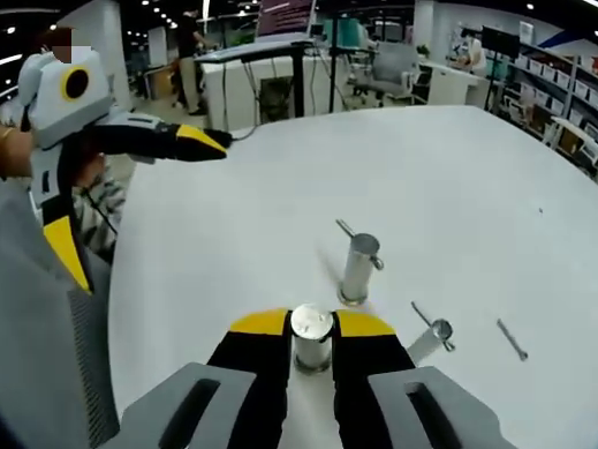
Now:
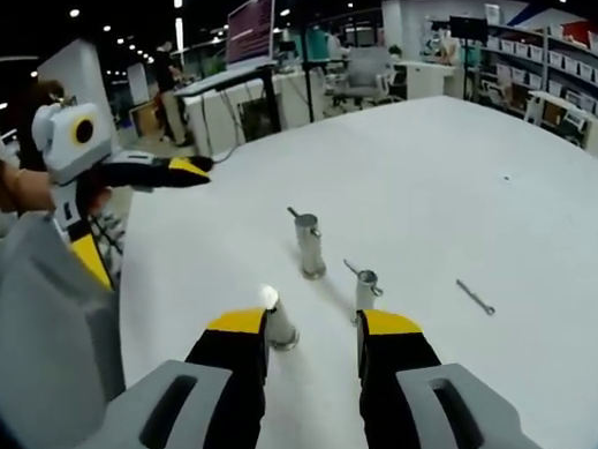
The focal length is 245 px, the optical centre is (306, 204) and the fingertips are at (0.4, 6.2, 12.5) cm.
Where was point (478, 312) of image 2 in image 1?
[513, 356]
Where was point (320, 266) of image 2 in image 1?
[363, 294]
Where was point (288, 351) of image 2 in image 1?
[316, 377]
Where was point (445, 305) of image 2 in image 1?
[482, 343]
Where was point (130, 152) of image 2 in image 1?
[132, 115]
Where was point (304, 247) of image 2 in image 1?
[351, 272]
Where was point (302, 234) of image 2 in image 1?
[355, 259]
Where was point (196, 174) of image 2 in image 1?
[209, 146]
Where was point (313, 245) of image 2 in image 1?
[364, 272]
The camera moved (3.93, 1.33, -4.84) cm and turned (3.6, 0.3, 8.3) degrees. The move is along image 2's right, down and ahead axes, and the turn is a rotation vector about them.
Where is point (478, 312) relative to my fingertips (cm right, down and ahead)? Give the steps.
Same point in image 1: (513, 356)
Lens distortion: too large to triangulate
Depth ≈ 16.3 cm
Right of the camera ≈ 15.4 cm
Down from the camera ≈ 9.7 cm
Offset = (right, down, depth) − fingertips = (15.4, 9.7, 16.3) − (0.4, 6.2, 12.5) = (15.0, 3.5, 3.8) cm
Between the fingers? no
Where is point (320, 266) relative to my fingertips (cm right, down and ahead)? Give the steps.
Same point in image 1: (363, 294)
Lens distortion: small
Corrected for the turn = (363, 294) rotated by (-3.6, -0.3, -8.3) degrees = (377, 302)
Parallax in x = 377 − 320 = 57 px
Pixels from centre = 377 − 306 = 71 px
Depth = (focal length × move right − pixels from centre × move ahead) / parallax = (245 × 3.93 − 71 × (-4.84)) / 57 = (962.85 − (-343.64)) / 57 = 1306.49 / 57 = 22.9 cm
Right of the camera ≈ 1.4 cm
Down from the camera ≈ 6.0 cm
Offset = (right, down, depth) − fingertips = (1.4, 6.0, 22.9) − (0.4, 6.2, 12.5) = (1.0, -0.2, 10.4) cm
Between the fingers? no
